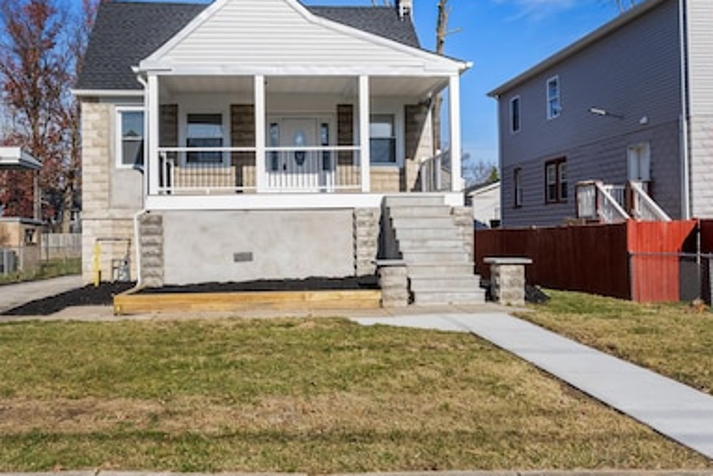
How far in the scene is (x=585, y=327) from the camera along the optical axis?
30.1ft

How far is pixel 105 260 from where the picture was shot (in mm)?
15224

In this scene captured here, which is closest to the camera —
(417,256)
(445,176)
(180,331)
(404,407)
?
(404,407)

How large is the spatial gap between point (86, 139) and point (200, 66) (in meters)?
3.98

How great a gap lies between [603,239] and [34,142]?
31.7 m

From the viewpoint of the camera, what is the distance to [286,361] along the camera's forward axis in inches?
260

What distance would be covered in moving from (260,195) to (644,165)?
36.7ft

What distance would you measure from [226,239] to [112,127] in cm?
488

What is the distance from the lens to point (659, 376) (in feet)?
21.8

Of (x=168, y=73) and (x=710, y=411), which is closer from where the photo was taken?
(x=710, y=411)

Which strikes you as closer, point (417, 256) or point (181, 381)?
point (181, 381)

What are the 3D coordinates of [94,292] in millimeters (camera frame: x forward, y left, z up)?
(12975, 5418, -1122)

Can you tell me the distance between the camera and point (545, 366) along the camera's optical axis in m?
6.78

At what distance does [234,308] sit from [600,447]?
6795 millimetres

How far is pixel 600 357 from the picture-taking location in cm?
738

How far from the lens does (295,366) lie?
637 cm

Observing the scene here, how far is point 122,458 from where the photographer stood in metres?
3.93

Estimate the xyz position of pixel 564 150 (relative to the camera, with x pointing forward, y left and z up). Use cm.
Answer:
(2246, -669, 290)

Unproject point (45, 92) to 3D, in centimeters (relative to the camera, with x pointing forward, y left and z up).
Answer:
(3526, 1777, 834)

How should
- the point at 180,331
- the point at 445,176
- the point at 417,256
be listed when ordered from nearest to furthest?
the point at 180,331 < the point at 417,256 < the point at 445,176

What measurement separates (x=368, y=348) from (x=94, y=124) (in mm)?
10972

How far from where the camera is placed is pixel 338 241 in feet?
44.1

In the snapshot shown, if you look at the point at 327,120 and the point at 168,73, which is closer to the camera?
the point at 168,73
